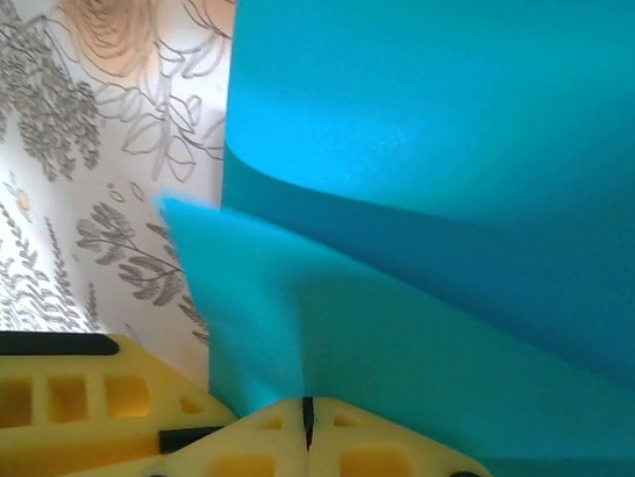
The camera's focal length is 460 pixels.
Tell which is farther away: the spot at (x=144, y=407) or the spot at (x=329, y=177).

spot at (x=144, y=407)

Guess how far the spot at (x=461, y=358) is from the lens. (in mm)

69

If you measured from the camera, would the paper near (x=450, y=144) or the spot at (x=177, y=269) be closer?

paper near (x=450, y=144)

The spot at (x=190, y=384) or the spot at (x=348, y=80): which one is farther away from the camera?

spot at (x=190, y=384)

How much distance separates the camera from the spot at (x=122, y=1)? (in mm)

96

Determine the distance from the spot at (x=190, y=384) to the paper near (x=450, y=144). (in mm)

85

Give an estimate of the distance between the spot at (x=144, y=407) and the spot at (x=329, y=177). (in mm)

75

